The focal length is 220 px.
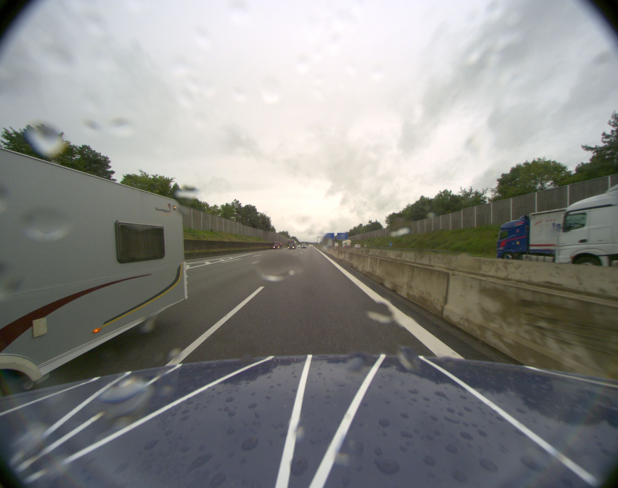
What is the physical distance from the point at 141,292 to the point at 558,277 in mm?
9631

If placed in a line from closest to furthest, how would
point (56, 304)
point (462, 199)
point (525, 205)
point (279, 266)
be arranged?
point (56, 304), point (279, 266), point (525, 205), point (462, 199)

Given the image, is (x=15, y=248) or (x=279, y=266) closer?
(x=15, y=248)

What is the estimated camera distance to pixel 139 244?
3.52 metres

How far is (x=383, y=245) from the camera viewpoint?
79.2m

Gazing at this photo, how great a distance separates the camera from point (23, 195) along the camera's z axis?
2.06 m

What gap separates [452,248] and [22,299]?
47129mm

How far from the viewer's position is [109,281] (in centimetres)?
287

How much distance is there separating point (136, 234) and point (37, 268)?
1.27m

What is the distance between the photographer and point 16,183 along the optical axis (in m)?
1.99

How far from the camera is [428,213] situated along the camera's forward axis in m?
63.7

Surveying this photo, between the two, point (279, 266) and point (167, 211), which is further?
point (279, 266)

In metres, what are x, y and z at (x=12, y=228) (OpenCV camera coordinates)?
(-2.70, -0.16, 1.97)

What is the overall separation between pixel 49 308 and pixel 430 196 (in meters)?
81.7

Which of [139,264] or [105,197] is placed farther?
[139,264]

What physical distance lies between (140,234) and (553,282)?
382 inches

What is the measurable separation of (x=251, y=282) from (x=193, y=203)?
45.7 meters

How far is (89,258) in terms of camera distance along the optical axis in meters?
2.63

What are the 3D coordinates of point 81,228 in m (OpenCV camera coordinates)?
(-2.68, -0.21, 2.54)

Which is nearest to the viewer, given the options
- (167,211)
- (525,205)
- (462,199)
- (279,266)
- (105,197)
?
(105,197)

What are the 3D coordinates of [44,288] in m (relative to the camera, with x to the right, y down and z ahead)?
(-2.66, 0.42, 2.17)

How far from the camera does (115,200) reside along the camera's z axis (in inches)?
118

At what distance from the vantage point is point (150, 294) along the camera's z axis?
3.59m
